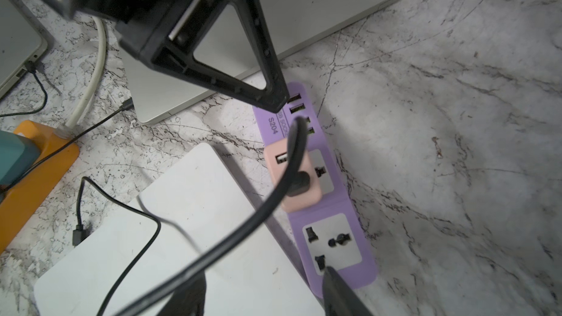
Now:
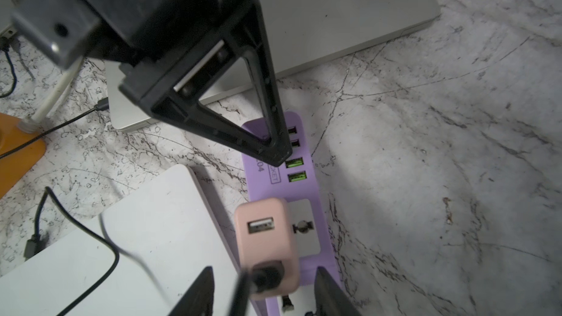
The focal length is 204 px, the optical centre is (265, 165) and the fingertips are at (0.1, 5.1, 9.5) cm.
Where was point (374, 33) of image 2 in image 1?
[355, 10]
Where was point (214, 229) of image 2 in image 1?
[240, 192]
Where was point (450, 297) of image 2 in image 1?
[448, 218]
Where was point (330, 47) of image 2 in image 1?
[319, 27]
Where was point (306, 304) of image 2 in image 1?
[328, 234]
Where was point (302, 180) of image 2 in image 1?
[311, 134]
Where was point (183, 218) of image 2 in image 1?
[212, 186]
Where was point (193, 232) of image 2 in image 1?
[222, 196]
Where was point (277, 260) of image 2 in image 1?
[303, 171]
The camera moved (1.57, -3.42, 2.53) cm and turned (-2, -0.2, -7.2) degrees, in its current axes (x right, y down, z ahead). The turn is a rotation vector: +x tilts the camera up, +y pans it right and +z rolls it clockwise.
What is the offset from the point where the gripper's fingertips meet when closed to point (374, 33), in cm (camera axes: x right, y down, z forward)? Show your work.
Same point in image 1: (355, 10)
Lens distortion: small, but non-square pixels can throw off triangulation
Depth by eye ≈ 17.7 cm
Right of the camera ≈ 9.5 cm
Down from the camera ≈ -10.7 cm
From the fingertips = (right, down, depth) − fingertips = (9.5, -10.7, 17.7) − (0.1, 5.1, 9.5) = (9.4, -15.8, 8.2) cm
Would closing now pinch that exact spot? no
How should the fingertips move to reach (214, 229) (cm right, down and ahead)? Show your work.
Same point in image 1: (240, 192)
Lens distortion: small
With the camera's turn undone = (240, 192) rotated by (2, 0.2, 7.2) degrees = (238, 182)
Disparity in y = 182 − 229 = -47 px
Pixels from centre = 182 − 165 = 17 px
Depth = (focal length × move down − pixels from centre × move ahead) / disparity = (204 × (-3.42) − 17 × 2.53) / (-47) = (-697.68 − 43.01) / (-47) = -740.69 / (-47) = 15.8 cm
Right of the camera ≈ -3.9 cm
Down from the camera ≈ 4.6 cm
From the fingertips = (right, down, depth) − fingertips = (-3.9, 4.6, 15.8) − (0.1, 5.1, 9.5) = (-4.0, -0.5, 6.3) cm
Would closing now pinch that exact spot? no
